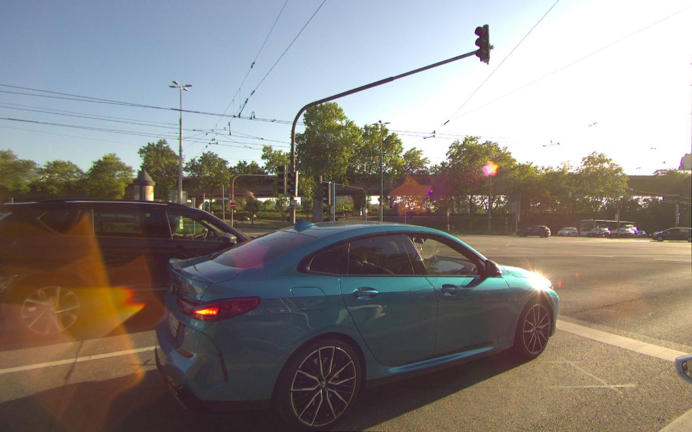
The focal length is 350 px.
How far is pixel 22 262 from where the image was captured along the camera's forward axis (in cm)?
408

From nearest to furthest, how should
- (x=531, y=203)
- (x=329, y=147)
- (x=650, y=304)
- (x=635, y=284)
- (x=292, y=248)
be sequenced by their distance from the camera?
(x=292, y=248) < (x=650, y=304) < (x=635, y=284) < (x=329, y=147) < (x=531, y=203)

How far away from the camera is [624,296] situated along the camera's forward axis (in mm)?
7133

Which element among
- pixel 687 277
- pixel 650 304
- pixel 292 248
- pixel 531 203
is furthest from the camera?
pixel 531 203

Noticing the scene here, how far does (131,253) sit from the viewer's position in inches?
181

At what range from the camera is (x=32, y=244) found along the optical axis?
4.07m

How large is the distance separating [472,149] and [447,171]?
11.0m

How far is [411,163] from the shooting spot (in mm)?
75651

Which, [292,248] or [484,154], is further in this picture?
[484,154]

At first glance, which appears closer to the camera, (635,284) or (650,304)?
(650,304)

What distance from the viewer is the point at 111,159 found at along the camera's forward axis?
73.3m

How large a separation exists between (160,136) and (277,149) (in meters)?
28.3

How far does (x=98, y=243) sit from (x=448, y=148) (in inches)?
2951

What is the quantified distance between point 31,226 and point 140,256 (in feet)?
3.88

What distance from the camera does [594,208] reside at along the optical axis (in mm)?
76261

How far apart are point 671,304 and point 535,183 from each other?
220 feet

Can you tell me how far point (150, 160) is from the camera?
66.3 metres

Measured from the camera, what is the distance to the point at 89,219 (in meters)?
4.38

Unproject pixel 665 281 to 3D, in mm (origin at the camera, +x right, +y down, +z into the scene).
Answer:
(7878, 1510, 8825)

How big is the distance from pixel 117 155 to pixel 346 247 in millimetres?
90786

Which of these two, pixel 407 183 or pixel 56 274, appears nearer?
pixel 56 274

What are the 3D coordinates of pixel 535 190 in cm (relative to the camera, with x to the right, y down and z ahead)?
(3540, -521, 6735)

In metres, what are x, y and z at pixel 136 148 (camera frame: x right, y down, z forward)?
(-39.23, -12.50, 65.61)
